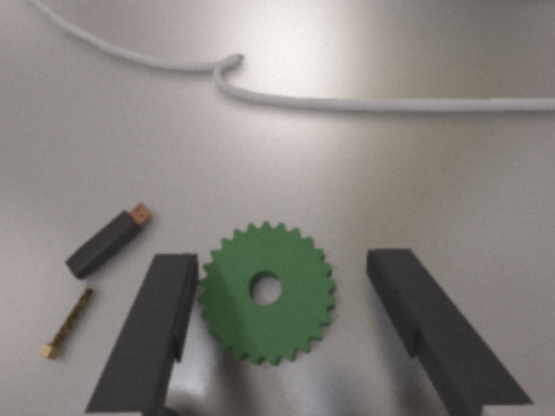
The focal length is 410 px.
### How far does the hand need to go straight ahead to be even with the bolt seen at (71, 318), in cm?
0.5

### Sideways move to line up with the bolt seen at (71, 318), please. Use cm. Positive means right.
-7.8

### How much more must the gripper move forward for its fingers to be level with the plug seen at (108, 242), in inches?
0.8

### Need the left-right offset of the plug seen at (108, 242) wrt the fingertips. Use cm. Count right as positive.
-6.7

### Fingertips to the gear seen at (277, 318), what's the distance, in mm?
18

